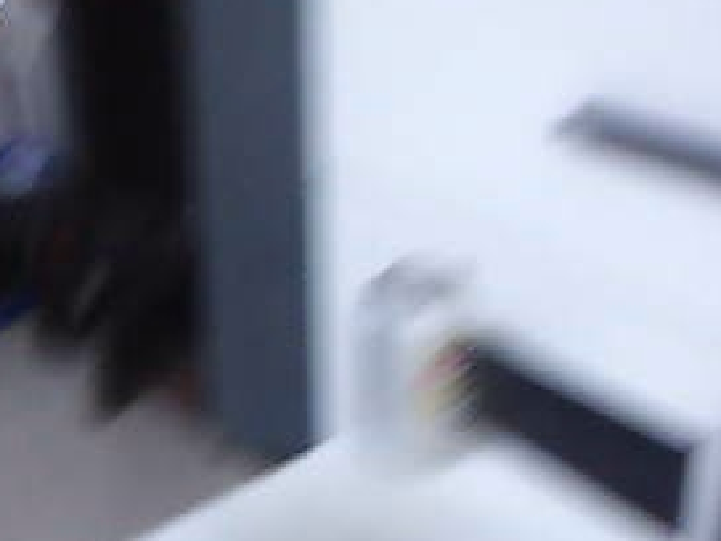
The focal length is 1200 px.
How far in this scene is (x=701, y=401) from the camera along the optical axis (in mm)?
677

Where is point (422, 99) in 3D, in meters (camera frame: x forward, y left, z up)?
(0.760, -0.039, 0.107)

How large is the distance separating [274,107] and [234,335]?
399 mm

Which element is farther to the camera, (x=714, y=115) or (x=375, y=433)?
(x=375, y=433)

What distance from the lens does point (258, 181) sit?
1.744 m

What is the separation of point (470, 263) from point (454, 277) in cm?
2.0

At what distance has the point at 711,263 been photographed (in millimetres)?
642

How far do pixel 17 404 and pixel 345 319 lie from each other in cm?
144.0

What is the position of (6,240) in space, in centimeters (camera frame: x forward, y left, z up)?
(41.2, 12.2, 1.0)

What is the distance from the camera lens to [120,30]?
5.936 ft

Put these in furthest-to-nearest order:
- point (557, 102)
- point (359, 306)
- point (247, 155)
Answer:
point (247, 155) → point (359, 306) → point (557, 102)

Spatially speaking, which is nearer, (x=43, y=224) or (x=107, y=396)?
(x=43, y=224)

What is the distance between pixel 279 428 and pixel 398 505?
4.063 ft

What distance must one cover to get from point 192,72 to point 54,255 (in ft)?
4.277

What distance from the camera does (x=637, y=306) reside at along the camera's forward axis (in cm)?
68.9

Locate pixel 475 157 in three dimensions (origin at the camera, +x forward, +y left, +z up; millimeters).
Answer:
(744, -71, 69)

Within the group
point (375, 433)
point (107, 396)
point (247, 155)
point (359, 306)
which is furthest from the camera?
point (107, 396)

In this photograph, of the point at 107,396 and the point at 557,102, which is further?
the point at 107,396

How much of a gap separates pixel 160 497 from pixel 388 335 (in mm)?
1336

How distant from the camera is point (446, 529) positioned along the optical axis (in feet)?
2.260

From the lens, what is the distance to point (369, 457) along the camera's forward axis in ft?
2.457

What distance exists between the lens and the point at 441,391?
709 mm

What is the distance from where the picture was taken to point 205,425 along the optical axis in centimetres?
212.4
